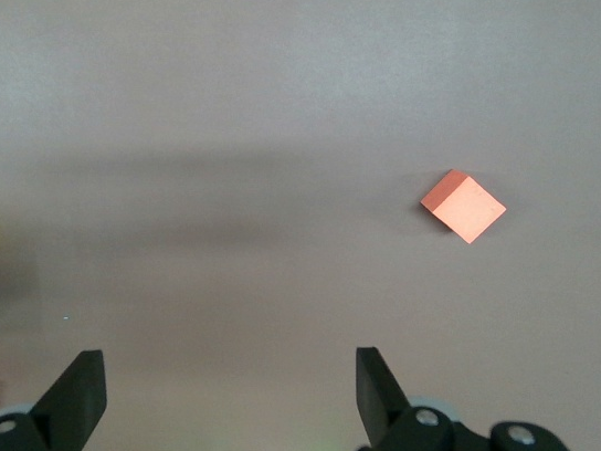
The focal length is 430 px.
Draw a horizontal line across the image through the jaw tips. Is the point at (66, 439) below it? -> Yep
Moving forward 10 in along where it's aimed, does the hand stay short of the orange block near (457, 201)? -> Yep
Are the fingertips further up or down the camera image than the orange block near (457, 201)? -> Down
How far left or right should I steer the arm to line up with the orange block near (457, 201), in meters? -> Right 0.250 m
